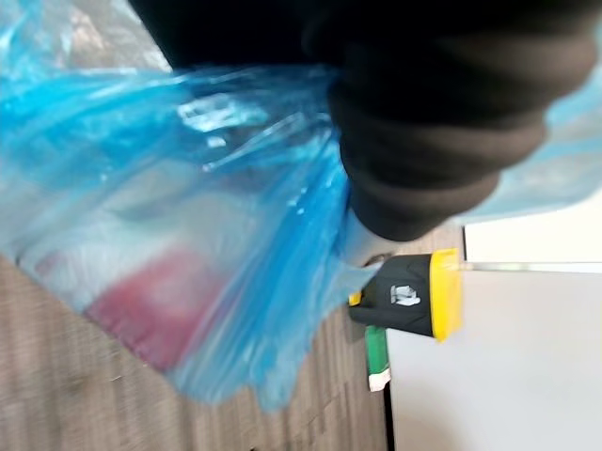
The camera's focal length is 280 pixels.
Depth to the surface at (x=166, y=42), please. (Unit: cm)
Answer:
9.9
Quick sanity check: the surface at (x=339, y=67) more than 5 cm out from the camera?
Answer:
Yes.
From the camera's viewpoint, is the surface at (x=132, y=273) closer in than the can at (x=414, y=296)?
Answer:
Yes.
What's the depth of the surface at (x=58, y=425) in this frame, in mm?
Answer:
503
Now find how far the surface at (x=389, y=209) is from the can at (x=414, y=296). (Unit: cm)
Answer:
111.2
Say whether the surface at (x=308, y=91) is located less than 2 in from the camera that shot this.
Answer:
No.
